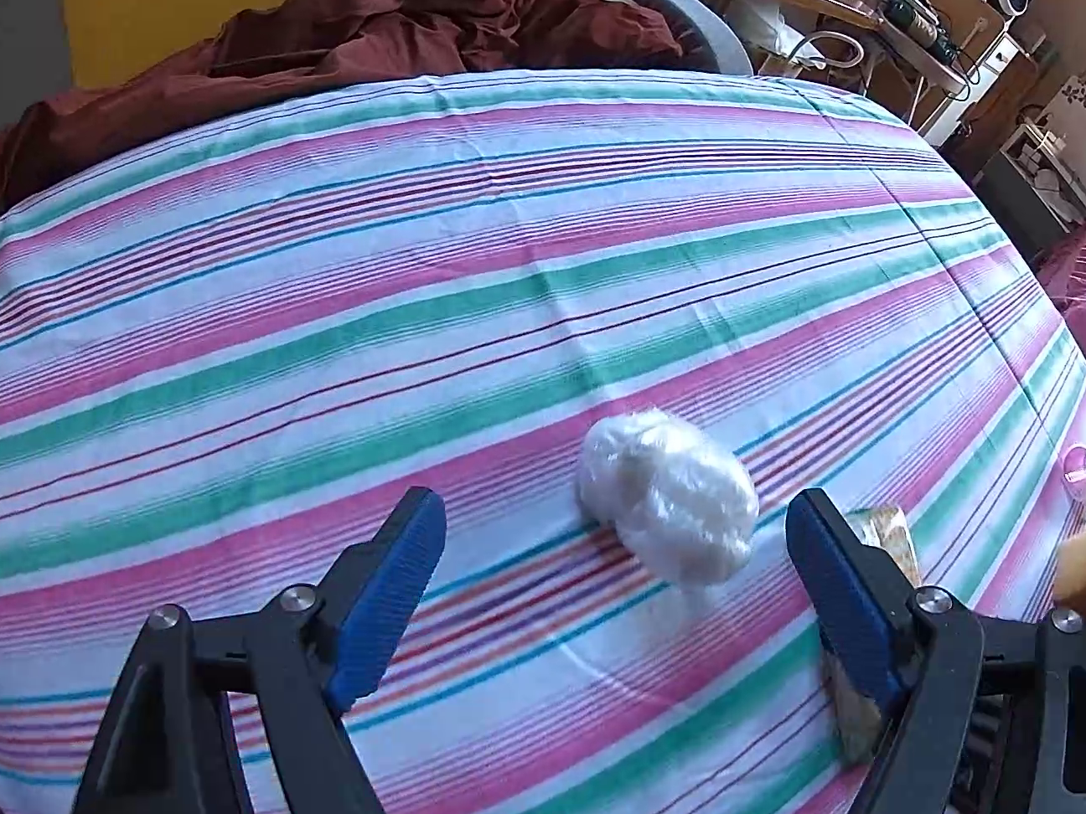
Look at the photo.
In reality, the white crumpled plastic ball is 4.4 cm wide.
The segment joining the brown cloth located at [352, 26] and the white crumpled plastic ball located at [670, 507] has a length of 39.4 cm.
